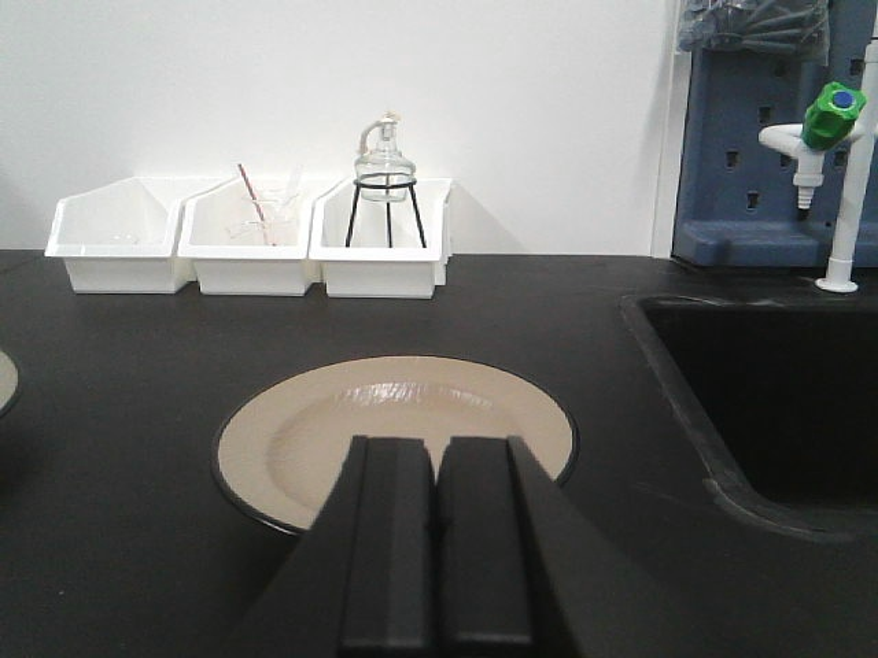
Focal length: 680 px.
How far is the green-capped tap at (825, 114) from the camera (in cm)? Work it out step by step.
Actual size ~ 3.9 cm
Endpoints: (810, 106), (852, 128)
Size in pixels = sqrt((852 - 810)**2 + (128 - 106)**2) = 47 px
Distance = focal length * actual size / size in pixels = 680 * 3.9 / 47 = 56.4 cm
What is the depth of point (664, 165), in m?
0.930
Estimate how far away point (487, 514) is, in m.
0.097
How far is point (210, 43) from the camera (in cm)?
93.2
